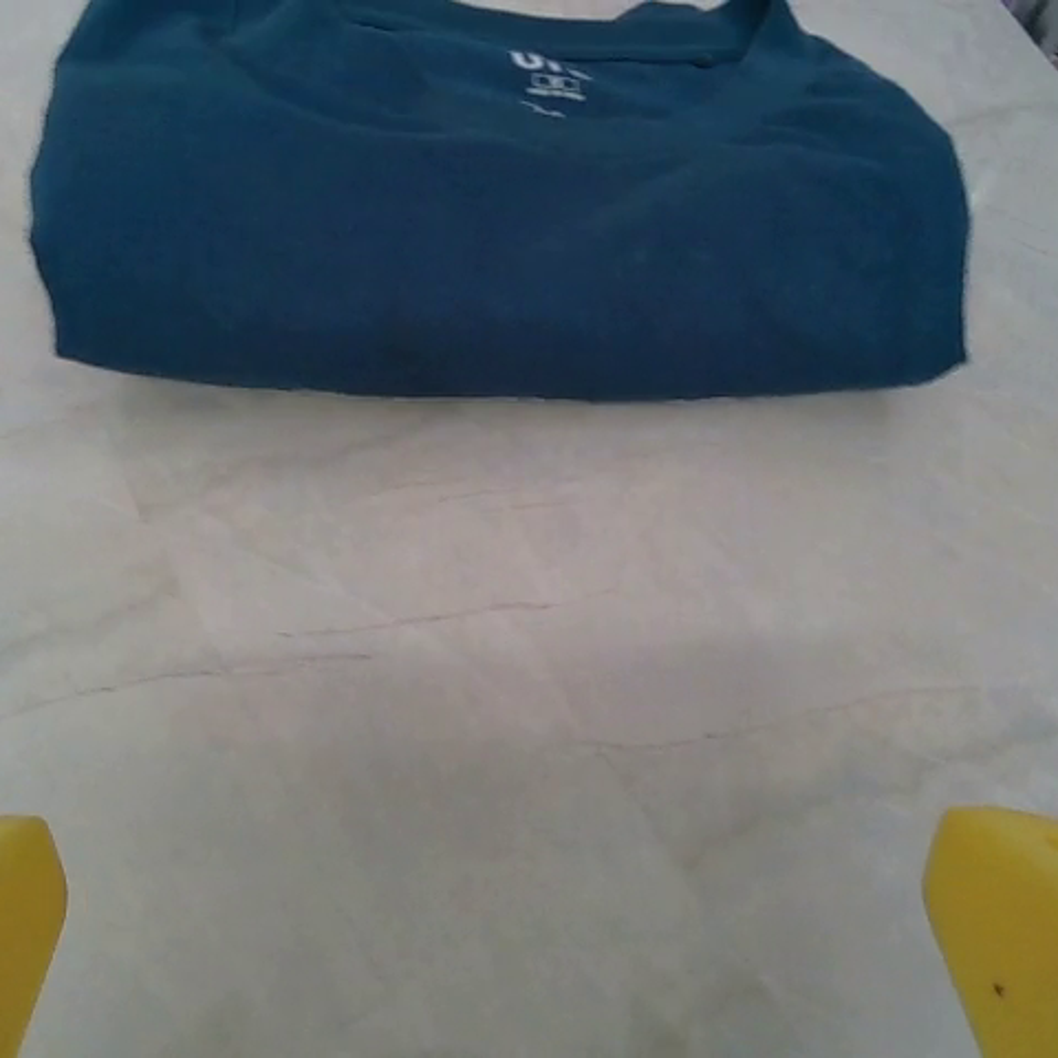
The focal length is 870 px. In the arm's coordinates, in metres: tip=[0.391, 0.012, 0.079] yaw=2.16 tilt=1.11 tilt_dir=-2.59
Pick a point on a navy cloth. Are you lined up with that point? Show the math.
Navy cloth: pixel (349, 197)
Where the gripper would land if lowered straight down: (463, 976)
Offset right in the picture ≈ -0.028 m
Offset up in the picture ≈ 0.147 m
Picture right, in the arm's axes = (cos(yaw), sin(yaw)) = (cos(2.16), sin(2.16)) = (-0.556, 0.831)
Picture up, in the arm's axes = (-sin(yaw), cos(yaw)) = (-0.831, -0.556)
Move = offset right × picture right + offset up × picture up = -0.028 × (-0.556, 0.831) + 0.147 × (-0.831, -0.556) = (-0.107, -0.105) m
Target = tip + move = (0.391, 0.012) + (-0.107, -0.105) = (0.284, -0.093) m
Distance to move = √((-0.107)² + (-0.105)²) = 0.150 m
Lined up (within 0.02 m)? 0.150 ≥ 0.02, so no
